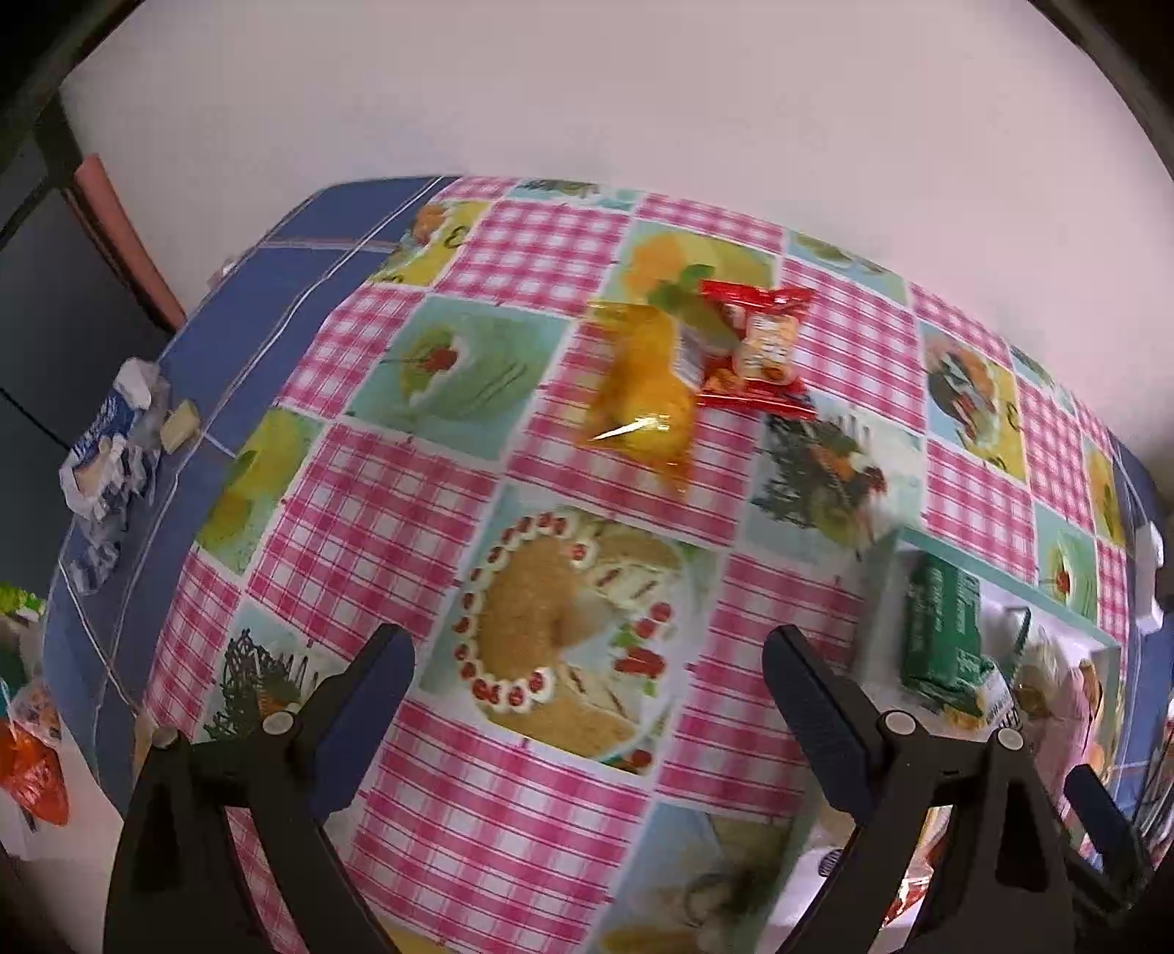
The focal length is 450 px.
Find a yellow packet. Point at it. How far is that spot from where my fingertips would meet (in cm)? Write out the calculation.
Where the fingertips would meet: pixel (584, 621), depth ≈ 13.1 cm
Yellow packet: pixel (642, 412), depth ≈ 20.1 cm
Forward = object depth - fingertip depth = 20.1 - 13.1 = 7.0 cm
Right of the fingertips ≈ 2.6 cm
Down from the fingertips ≈ -7.6 cm
Straight-line distance = sqrt(forward^2 + right^2 + down^2) = sqrt(7.0^2 + 2.6^2 + (-7.6)^2) = 10.7 cm
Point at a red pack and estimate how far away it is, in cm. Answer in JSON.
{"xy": [756, 376], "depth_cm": 22.9}
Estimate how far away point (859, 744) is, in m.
0.063
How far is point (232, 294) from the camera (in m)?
0.335
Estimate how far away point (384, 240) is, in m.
0.339
